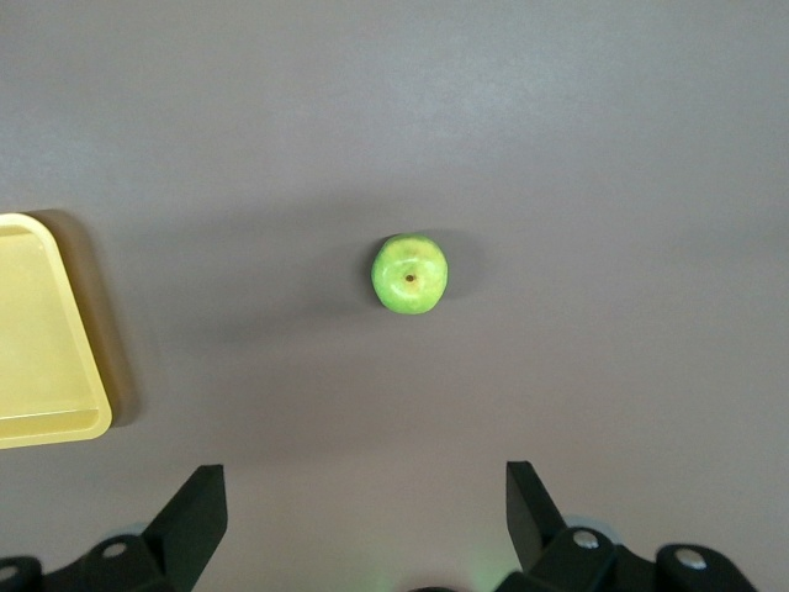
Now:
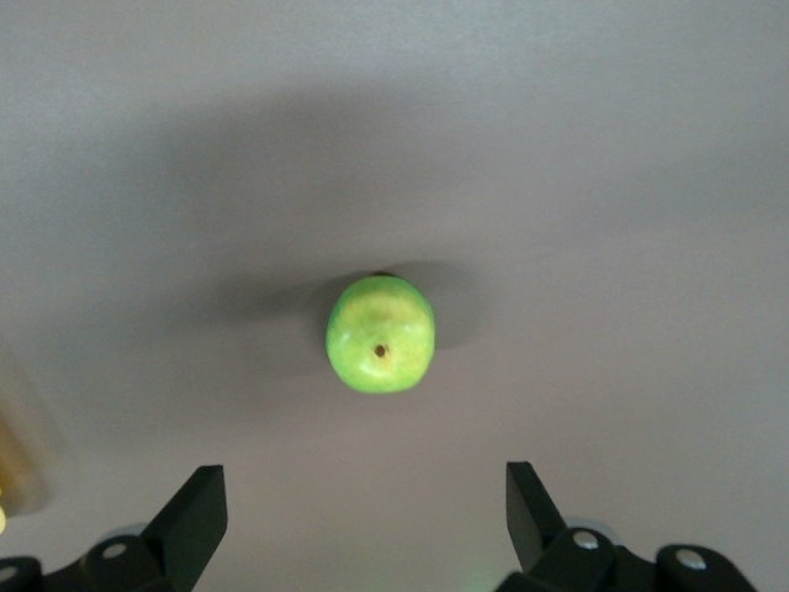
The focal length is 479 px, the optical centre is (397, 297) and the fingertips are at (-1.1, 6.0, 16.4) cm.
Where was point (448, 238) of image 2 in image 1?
[460, 211]
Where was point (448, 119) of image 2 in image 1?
[462, 130]
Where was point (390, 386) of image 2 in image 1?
[415, 305]
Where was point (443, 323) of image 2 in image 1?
[453, 276]
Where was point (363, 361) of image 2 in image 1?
[397, 285]
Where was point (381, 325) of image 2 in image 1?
[411, 258]
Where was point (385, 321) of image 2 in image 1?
[414, 255]
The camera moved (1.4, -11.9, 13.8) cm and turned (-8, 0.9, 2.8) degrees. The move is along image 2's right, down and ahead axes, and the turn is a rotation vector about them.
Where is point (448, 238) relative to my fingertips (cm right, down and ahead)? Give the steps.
Same point in image 1: (460, 211)
Lens distortion: small
With the camera's turn undone = (460, 211) rotated by (8, -0.9, -2.8) degrees = (448, 137)
Shift in y = 137 - 238 = -101 px
Pixels from centre = 137 - 297 = -160 px
Depth = (focal length · move down - pixels from centre · move ahead) / shift = (479 · (-11.9) - (-160) · 13.8) / (-101) = (-5700.1 - (-2208)) / (-101) = -3492.1 / (-101) = 34.6 cm
Right of the camera = (x - centre x) · depth / focal length = (448 - 397) · 34.6 / 479 = 3.7 cm
Down from the camera = (y - centre y) · depth / focal length = (238 - 297) · 34.6 / 479 = -4.3 cm
From the fingertips = (right, down, depth) - fingertips = (3.7, -4.3, 34.6) - (-1.1, 6.0, 16.4) = (4.8, -10.3, 18.2) cm
Would the fingertips close on that exact spot? no
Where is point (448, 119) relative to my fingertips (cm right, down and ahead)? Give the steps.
Same point in image 1: (462, 130)
Lens distortion: small
With the camera's turn undone = (462, 130) rotated by (8, -0.9, -2.8) degrees = (448, 48)
Shift in y = 48 - 119 = -71 px
Pixels from centre = 48 - 297 = -249 px
Depth = (focal length · move down - pixels from centre · move ahead) / shift = (479 · (-11.9) - (-249) · 13.8) / (-71) = (-5700.1 - (-3436.2)) / (-71) = -2263.9 / (-71) = 31.9 cm
Right of the camera ≈ 3.4 cm
Down from the camera ≈ -12.0 cm
From the fingertips = (right, down, depth) - fingertips = (3.4, -12.0, 31.9) - (-1.1, 6.0, 16.4) = (4.5, -18.0, 15.5) cm
Would the fingertips close on that exact spot? no
